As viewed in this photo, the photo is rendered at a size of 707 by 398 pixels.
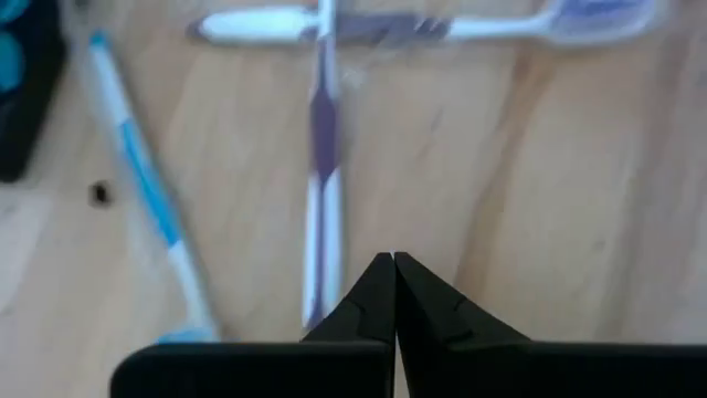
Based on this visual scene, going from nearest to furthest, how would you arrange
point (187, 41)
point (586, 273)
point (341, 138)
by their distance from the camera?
1. point (586, 273)
2. point (341, 138)
3. point (187, 41)

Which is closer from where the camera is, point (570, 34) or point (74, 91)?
point (570, 34)

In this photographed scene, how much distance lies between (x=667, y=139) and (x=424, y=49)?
0.299 ft

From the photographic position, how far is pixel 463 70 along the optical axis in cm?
13.9

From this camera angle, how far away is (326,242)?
13.7 centimetres

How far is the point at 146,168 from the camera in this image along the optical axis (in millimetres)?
152

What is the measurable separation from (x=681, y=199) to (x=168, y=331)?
193 mm

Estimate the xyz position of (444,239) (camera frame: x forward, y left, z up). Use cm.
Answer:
(13.0, -3.2, -1.3)

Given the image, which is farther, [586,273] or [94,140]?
[94,140]

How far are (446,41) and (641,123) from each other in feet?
0.247

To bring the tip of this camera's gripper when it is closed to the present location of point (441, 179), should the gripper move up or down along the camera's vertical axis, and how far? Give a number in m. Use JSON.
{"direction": "up", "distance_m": 0.028}

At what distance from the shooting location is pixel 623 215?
119 millimetres

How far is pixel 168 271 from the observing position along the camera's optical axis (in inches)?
5.90

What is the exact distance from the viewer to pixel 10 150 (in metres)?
0.165

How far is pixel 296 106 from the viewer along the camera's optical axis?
0.151 meters

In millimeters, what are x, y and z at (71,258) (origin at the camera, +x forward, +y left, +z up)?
(161, 130, -25)

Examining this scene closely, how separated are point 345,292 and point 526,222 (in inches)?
2.74

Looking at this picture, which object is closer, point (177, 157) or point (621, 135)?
point (621, 135)

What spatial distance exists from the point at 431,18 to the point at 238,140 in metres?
0.096

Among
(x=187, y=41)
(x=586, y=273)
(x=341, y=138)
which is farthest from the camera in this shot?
(x=187, y=41)

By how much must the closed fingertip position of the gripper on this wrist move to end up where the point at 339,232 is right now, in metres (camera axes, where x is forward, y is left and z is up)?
(0.028, 0.017, 0.007)

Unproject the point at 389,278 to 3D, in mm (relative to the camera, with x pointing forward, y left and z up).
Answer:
(86, -8, -18)

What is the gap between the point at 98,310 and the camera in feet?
0.503

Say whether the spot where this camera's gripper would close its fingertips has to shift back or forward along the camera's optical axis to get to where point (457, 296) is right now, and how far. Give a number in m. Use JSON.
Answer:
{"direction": "back", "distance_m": 0.034}

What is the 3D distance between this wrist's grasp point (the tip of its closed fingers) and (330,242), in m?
0.034

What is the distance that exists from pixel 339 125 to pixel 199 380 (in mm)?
120

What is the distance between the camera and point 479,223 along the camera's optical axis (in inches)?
5.04
